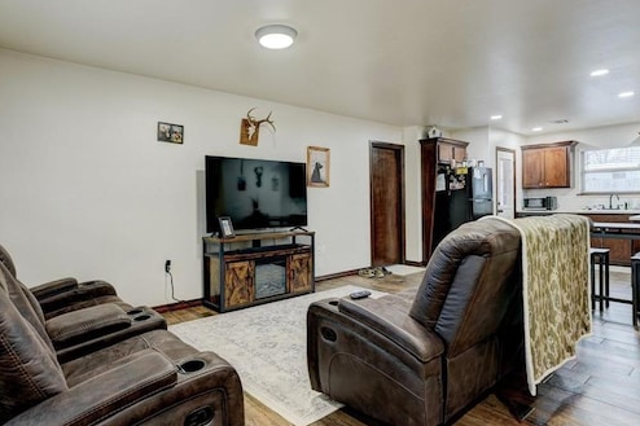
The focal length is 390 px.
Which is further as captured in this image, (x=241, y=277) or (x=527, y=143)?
(x=527, y=143)

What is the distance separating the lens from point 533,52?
11.6 ft

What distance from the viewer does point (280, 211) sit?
4788 millimetres

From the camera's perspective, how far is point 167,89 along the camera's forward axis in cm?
398

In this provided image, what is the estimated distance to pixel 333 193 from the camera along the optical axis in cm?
575

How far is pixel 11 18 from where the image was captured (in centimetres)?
249

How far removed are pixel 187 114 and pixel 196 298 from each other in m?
2.06

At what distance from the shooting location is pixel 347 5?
2515 millimetres

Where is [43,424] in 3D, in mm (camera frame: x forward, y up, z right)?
(985, -565, -741)

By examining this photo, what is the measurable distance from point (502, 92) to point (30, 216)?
519 cm

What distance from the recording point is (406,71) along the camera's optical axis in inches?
155

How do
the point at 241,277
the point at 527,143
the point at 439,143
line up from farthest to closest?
the point at 527,143 → the point at 439,143 → the point at 241,277

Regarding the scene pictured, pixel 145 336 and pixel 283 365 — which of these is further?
pixel 283 365

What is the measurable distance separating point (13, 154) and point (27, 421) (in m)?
2.96

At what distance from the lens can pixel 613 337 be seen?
3424 millimetres

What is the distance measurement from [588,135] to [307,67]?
21.4 ft

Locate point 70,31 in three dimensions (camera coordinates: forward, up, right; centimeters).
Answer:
(271, 136, -187)

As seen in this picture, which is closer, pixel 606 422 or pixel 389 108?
pixel 606 422

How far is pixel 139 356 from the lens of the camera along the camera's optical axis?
1301 millimetres

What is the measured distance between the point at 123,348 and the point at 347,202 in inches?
176

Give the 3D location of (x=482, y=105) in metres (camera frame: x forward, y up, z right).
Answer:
(5.46, 1.48, 2.21)

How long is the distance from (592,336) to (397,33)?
2977 millimetres

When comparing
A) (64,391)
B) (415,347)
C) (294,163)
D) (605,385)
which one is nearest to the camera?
(64,391)
